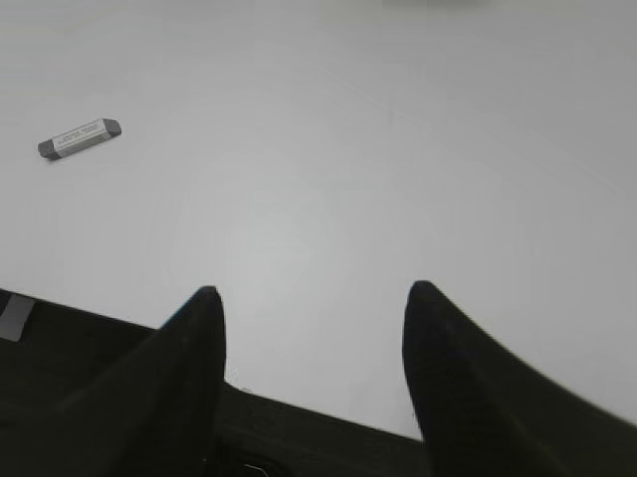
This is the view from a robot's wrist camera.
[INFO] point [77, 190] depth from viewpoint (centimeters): 40
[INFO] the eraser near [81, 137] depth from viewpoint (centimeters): 41
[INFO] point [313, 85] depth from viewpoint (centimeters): 43
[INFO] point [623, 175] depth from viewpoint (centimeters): 37
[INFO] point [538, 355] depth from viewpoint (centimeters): 33
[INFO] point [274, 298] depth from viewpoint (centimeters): 35
